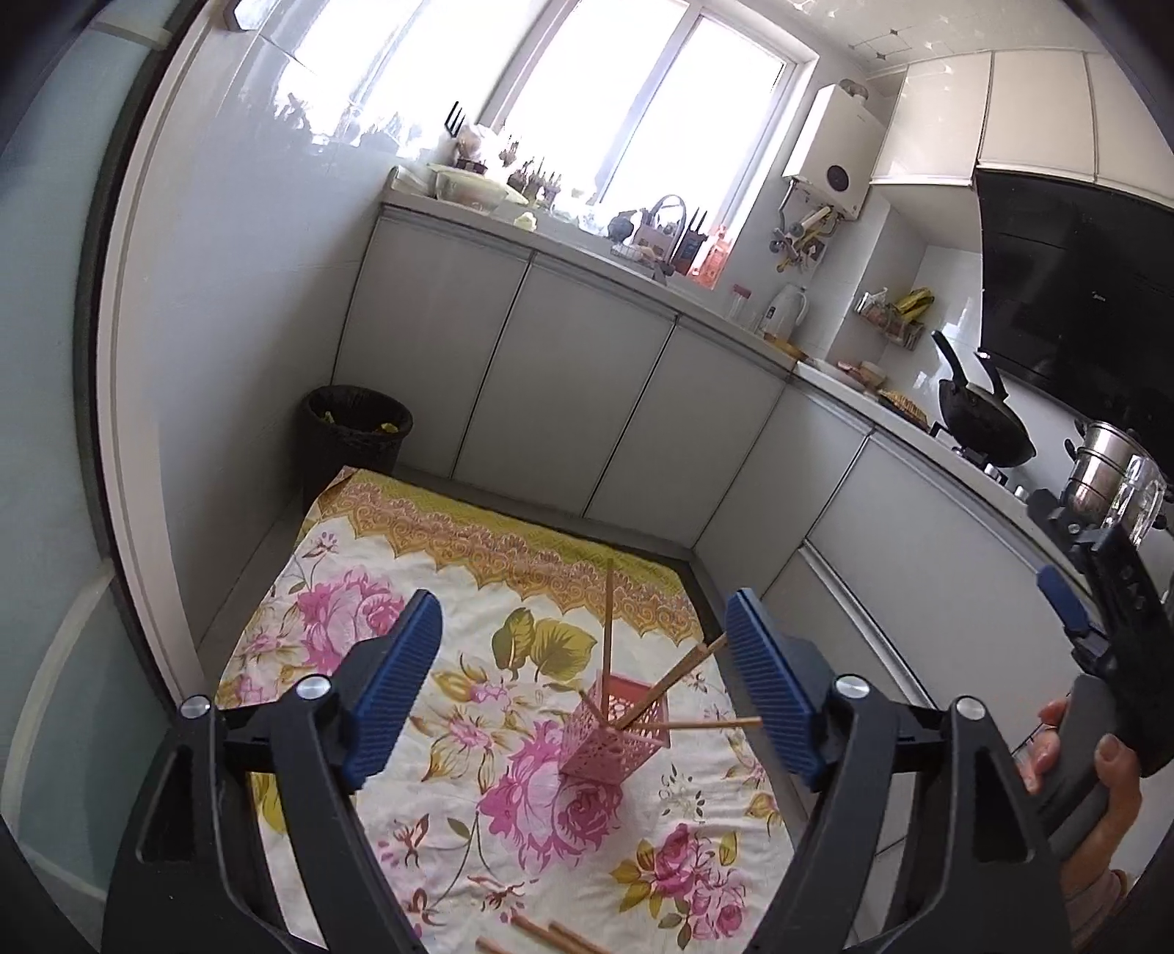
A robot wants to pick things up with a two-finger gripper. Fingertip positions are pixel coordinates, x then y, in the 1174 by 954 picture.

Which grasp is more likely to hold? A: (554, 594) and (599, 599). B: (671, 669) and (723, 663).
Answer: B

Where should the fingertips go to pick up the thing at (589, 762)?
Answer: [[682, 636], [704, 687]]

